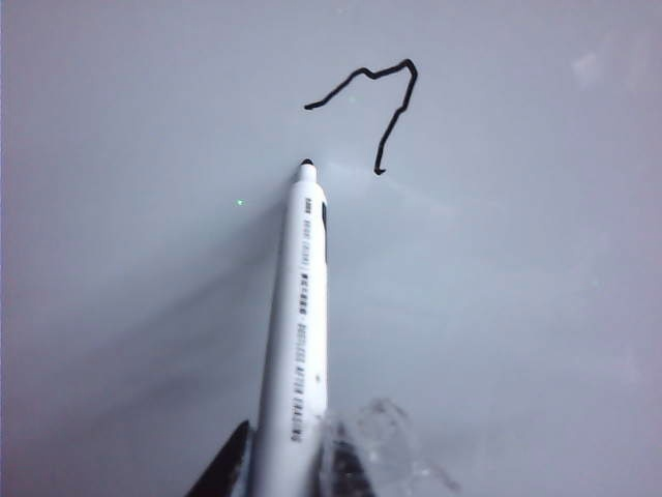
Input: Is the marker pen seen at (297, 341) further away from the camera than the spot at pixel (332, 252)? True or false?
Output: false
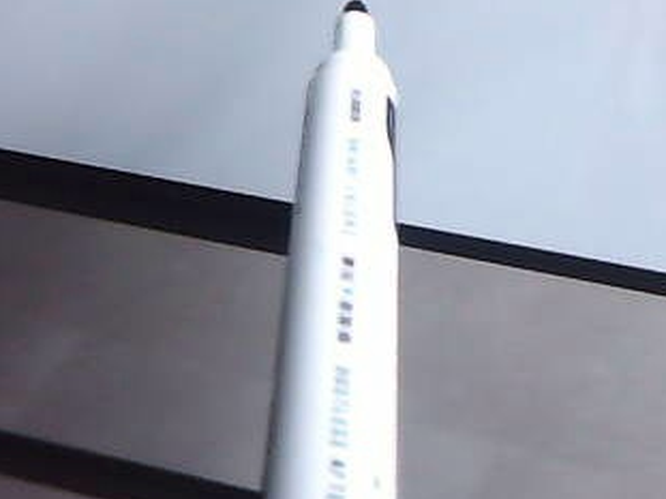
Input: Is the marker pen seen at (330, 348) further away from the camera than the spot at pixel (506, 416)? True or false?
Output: false
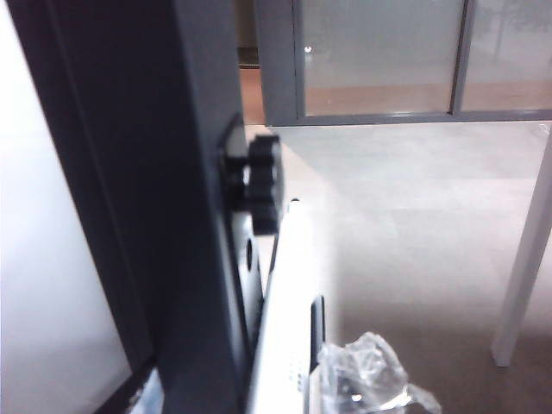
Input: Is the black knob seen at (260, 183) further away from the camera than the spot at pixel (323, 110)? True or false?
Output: false
